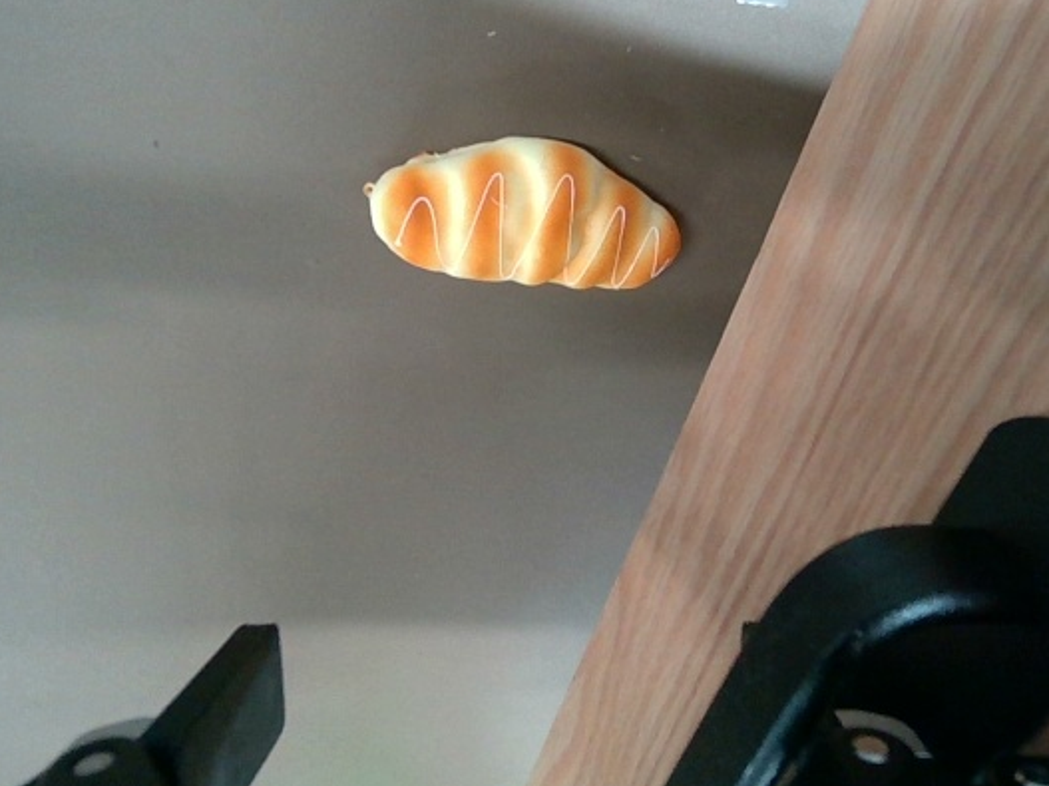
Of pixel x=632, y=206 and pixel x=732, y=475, pixel x=732, y=475 is higher.
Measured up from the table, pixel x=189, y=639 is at 0.0 cm.
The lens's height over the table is 32.3 cm.
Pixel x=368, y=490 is 0.0 cm above the table.
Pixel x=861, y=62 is 18.1 cm above the table.
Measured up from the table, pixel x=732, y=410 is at 18.6 cm.
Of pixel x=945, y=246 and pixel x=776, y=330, pixel x=776, y=330 is lower.
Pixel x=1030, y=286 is 23.8 cm above the table.
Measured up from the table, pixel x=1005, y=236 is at 23.0 cm.
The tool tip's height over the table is 20.8 cm.
